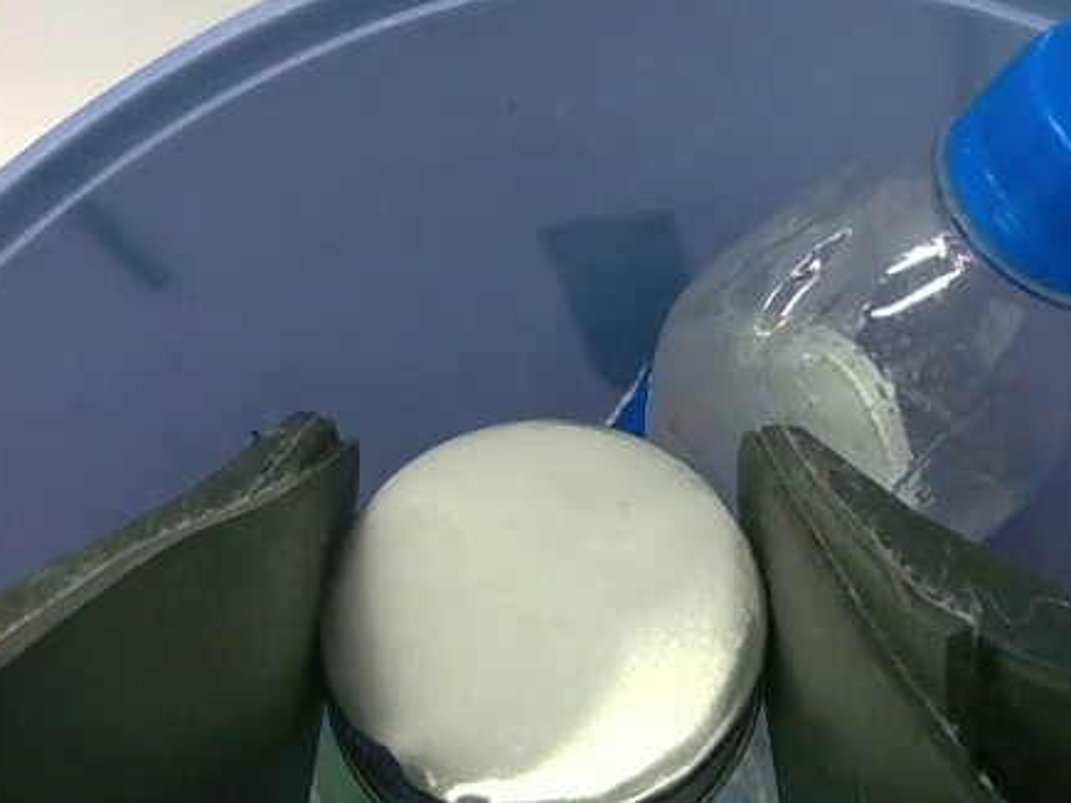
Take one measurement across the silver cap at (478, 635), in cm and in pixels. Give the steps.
True size ≈ 4.5 cm
Opposite edges: (327, 611), (757, 680)
Apparent size = √((757 - 327)² + (680 - 611)²) = 436 px
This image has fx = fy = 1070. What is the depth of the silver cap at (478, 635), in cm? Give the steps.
Depth = focal length · true size / apparent size = 1070 · 4.5 / 436 = 11.0 cm
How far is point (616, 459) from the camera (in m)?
0.119
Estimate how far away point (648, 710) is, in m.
0.101
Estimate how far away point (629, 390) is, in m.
0.260
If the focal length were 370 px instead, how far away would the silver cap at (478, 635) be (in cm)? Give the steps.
Depth = focal length · true size / apparent size = 370 · 4.5 / 436 = 3.8 cm
